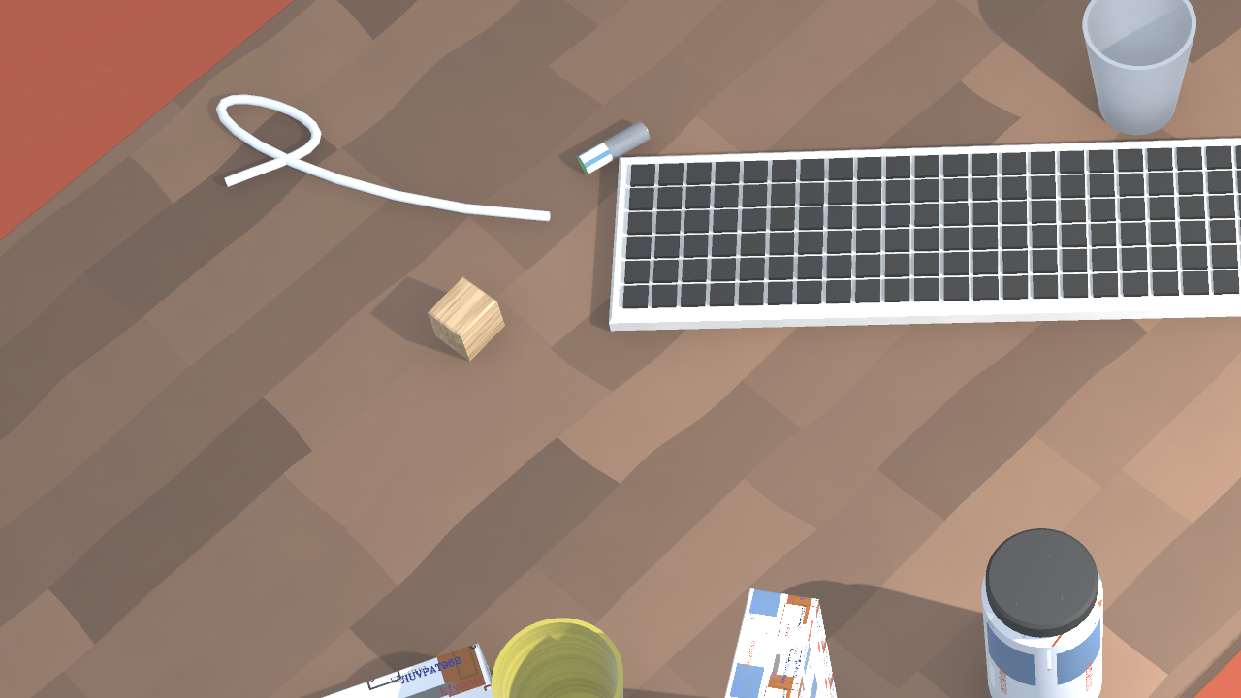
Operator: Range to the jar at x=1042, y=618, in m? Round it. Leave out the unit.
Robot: 1.6
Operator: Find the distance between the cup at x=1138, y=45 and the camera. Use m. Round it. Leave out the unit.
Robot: 2.0
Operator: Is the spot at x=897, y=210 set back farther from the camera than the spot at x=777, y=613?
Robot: Yes
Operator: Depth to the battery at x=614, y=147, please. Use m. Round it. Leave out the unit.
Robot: 2.0
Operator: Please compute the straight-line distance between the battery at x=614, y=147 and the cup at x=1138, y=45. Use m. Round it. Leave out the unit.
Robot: 0.4
